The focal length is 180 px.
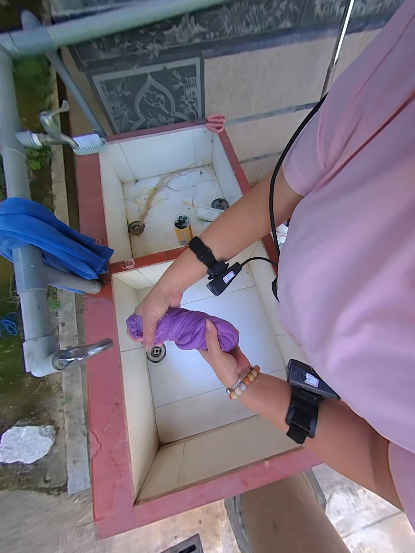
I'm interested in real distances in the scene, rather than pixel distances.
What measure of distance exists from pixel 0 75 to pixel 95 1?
10.48 inches

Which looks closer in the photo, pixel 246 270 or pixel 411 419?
pixel 411 419

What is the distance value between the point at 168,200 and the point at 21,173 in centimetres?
50.9

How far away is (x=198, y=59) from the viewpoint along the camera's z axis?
0.591m

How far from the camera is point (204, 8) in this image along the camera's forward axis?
462mm

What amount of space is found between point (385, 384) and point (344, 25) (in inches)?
41.85

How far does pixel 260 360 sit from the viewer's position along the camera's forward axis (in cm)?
59.4

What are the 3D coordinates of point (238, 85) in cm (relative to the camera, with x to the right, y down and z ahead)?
(12.5, -75.8, 69.6)

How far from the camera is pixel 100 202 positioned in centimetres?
57.0

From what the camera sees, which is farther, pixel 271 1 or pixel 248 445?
pixel 271 1

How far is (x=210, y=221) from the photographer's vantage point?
28.90 inches

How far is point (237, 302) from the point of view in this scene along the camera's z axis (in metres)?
0.668

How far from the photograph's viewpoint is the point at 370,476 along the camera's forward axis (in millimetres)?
208

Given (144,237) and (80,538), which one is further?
(80,538)

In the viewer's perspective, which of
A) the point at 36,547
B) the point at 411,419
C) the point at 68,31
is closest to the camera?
the point at 411,419

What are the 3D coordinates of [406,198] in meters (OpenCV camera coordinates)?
(0.139, -0.055, 0.123)

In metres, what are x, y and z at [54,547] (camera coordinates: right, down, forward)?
(-0.731, 1.293, 0.836)

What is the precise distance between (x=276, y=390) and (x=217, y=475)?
28.2 centimetres

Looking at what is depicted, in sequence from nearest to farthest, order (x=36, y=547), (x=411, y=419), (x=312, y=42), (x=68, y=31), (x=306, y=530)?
(x=411, y=419) → (x=68, y=31) → (x=306, y=530) → (x=312, y=42) → (x=36, y=547)

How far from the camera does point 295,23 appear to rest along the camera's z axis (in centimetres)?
57.6

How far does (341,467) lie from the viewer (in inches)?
8.81

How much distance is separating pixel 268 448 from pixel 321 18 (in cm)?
130.2

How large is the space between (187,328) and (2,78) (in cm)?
67.6
